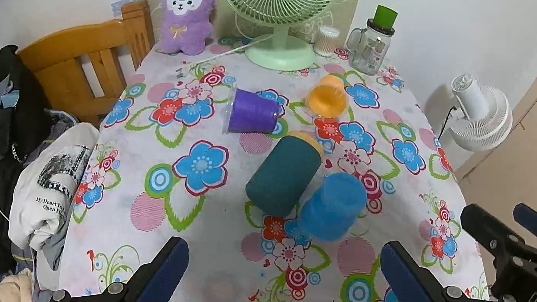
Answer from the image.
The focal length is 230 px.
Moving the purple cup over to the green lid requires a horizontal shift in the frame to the right.
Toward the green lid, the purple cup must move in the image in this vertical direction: up.
